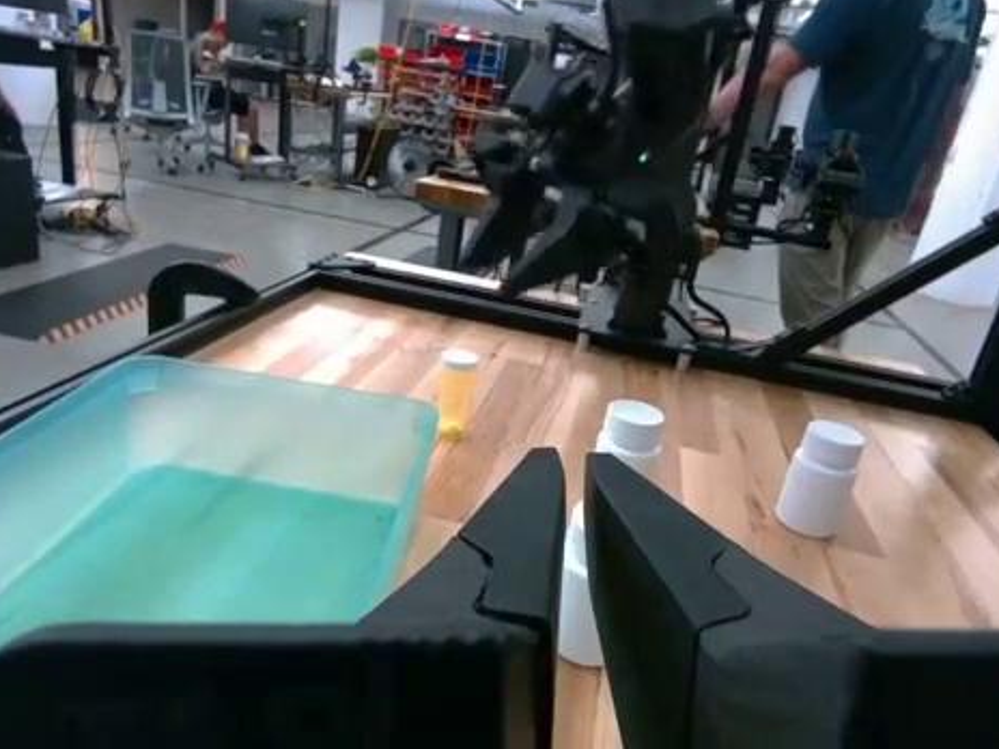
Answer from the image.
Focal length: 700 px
With y measured upward from the image's bottom edge, which of the small yellowish bottle at pixel 459,360 or the white bottle at pixel 819,483 comes first when sorting by y ascending?

The white bottle.

Sweeping your eyes across the image from left to right, which do you reach first, the white bottle at pixel 819,483 or the small yellowish bottle at pixel 459,360?

The small yellowish bottle.

From the camera, which is not to the right of the other, the white bottle at pixel 819,483 or the small yellowish bottle at pixel 459,360?

The small yellowish bottle.

